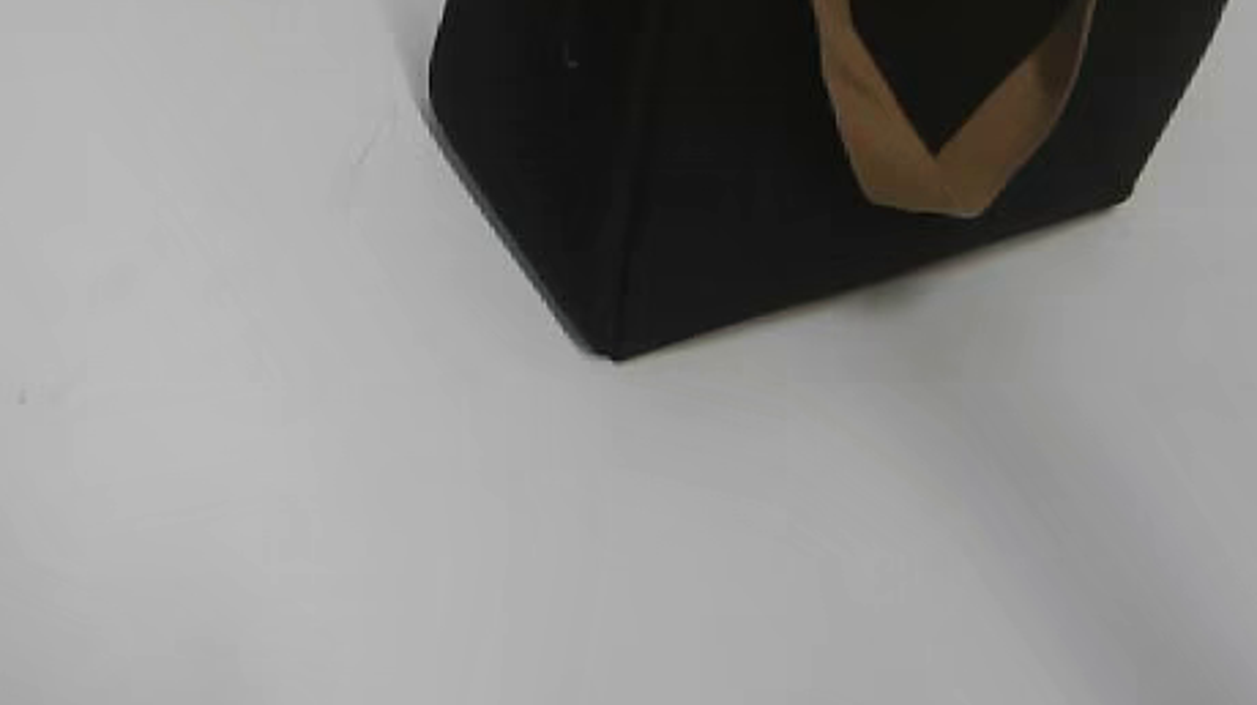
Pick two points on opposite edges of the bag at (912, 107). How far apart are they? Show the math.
True span ≈ 27.3 cm
Edge pixels: (433, 107), (1173, 107)
Span in the image = 1173 - 433 = 740 px
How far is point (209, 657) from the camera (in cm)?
38.6
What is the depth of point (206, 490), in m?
0.42
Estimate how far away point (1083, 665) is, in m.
0.41
